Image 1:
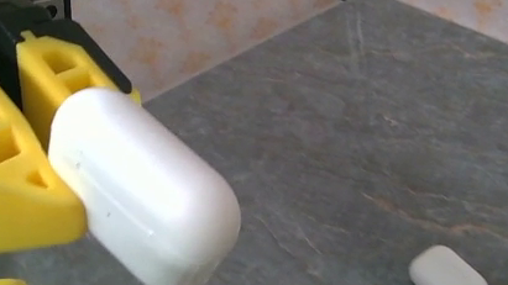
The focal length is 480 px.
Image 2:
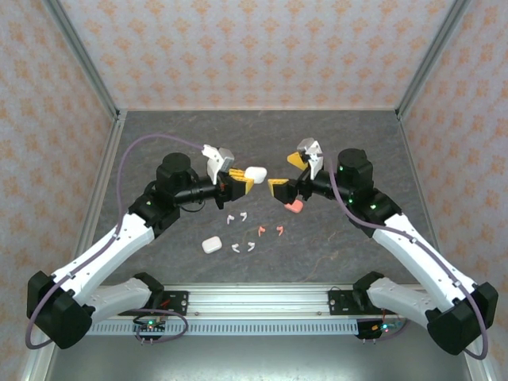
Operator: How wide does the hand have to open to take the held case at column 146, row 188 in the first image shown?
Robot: 3.6 cm.
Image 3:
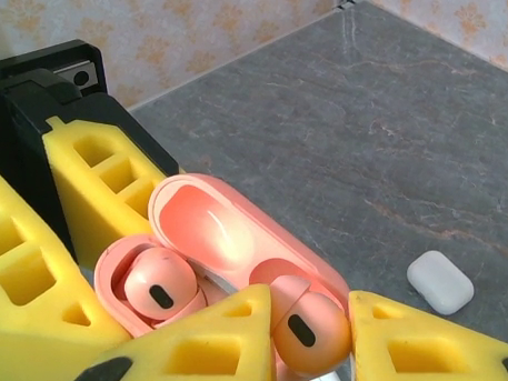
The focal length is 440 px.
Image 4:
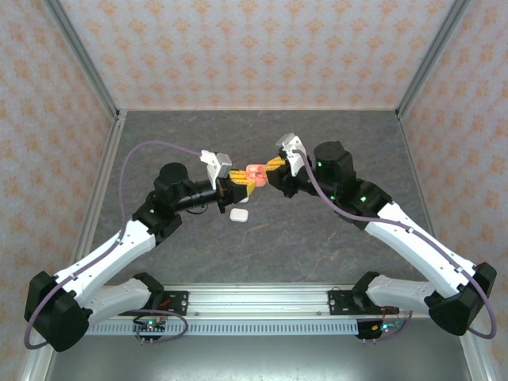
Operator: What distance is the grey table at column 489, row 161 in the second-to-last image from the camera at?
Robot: 52.8 cm.
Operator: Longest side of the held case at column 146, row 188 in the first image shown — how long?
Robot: 5.8 cm.
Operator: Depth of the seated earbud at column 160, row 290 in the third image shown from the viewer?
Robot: 9.7 cm.
